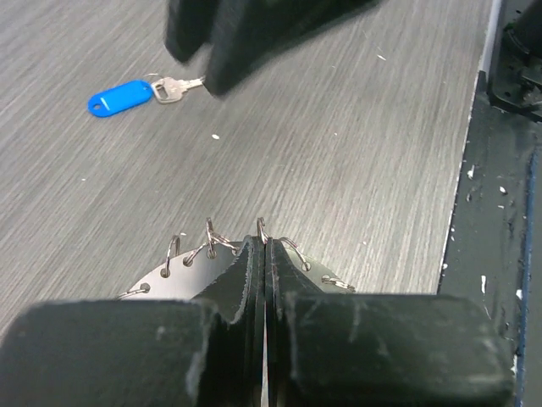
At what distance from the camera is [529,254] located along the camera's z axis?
24.4 centimetres

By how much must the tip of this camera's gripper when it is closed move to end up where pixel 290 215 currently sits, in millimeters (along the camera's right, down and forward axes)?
(16, -11, 85)

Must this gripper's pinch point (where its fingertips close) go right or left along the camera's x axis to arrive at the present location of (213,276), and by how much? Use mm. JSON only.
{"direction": "left", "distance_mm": 23}

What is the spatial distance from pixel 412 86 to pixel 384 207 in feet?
0.44

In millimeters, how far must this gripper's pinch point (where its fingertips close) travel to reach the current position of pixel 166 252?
89

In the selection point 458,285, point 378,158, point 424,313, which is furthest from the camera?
point 378,158

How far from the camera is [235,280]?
9.4 centimetres

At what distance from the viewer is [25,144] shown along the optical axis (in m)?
0.23

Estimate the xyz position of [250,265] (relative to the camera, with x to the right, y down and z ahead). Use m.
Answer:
(-0.007, 0.019, 0.107)

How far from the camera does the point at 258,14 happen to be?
0.11 meters

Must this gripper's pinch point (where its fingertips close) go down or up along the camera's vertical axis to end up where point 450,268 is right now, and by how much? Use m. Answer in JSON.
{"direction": "down", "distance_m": 0.027}

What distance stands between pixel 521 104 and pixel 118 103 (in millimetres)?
356

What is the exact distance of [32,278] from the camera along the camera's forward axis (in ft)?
0.63

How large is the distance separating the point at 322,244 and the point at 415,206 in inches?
3.26

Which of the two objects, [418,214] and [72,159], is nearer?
[72,159]

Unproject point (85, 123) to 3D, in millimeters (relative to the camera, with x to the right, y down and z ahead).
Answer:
(-137, -60, 241)

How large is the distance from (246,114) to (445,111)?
0.599 ft

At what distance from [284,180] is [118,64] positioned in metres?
0.17

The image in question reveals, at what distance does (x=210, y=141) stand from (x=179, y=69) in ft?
0.25

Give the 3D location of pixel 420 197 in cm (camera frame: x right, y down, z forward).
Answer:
(11.5, -0.6, 25.7)

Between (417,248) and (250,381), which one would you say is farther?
(417,248)

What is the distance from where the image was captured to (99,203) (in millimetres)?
218

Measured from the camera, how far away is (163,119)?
0.829 ft

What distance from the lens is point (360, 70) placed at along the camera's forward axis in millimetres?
307

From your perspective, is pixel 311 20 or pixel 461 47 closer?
pixel 311 20

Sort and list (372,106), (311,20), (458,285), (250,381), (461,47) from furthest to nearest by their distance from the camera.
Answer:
(461,47) > (372,106) > (458,285) > (311,20) > (250,381)

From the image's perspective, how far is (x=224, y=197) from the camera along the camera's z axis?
0.23 meters
